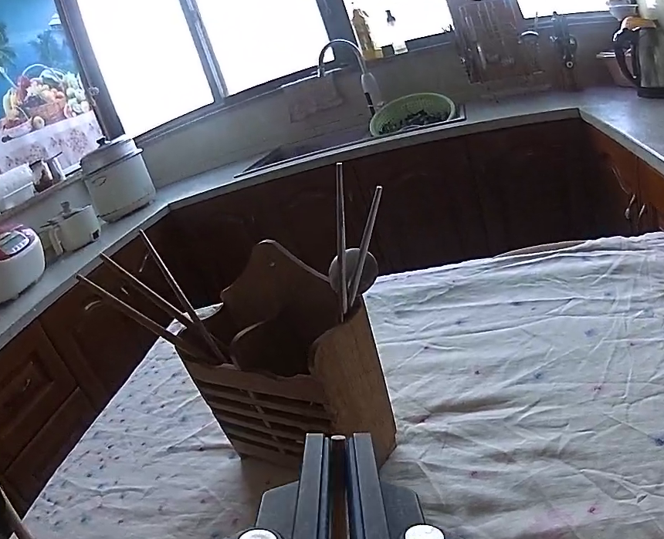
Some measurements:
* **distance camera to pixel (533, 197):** 1.35 metres
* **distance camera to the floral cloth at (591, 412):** 0.33 metres
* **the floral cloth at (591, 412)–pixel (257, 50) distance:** 2.20 metres
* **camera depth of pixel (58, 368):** 1.11 metres
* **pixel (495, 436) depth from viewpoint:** 0.35 metres
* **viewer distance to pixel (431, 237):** 1.50 metres
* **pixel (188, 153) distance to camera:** 2.23 metres
